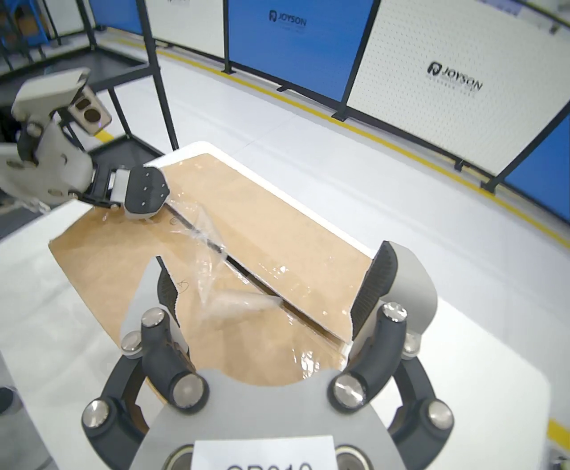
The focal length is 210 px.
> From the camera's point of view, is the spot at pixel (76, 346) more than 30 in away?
No.
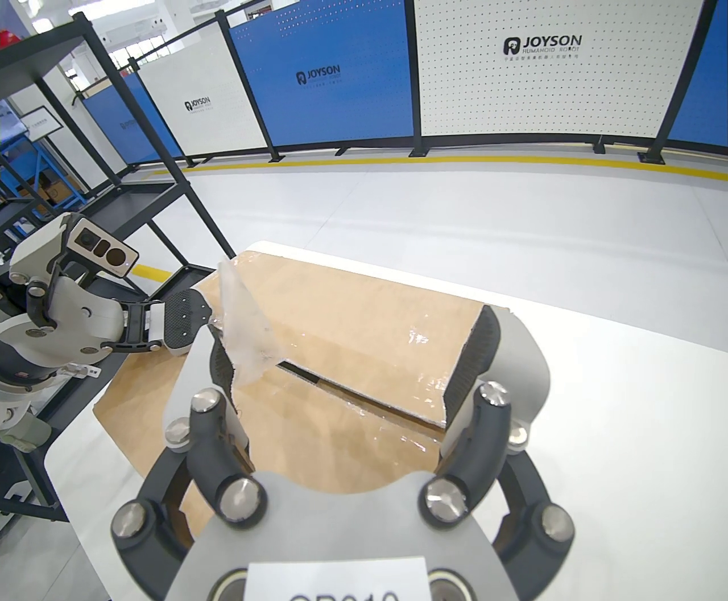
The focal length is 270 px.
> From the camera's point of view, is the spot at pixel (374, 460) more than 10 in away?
No.
